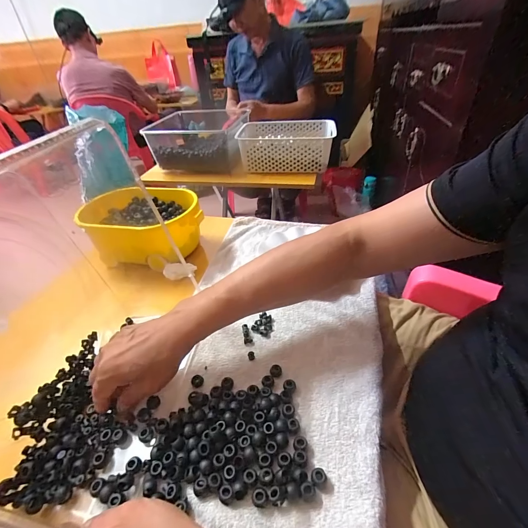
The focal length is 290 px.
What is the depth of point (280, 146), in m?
0.92
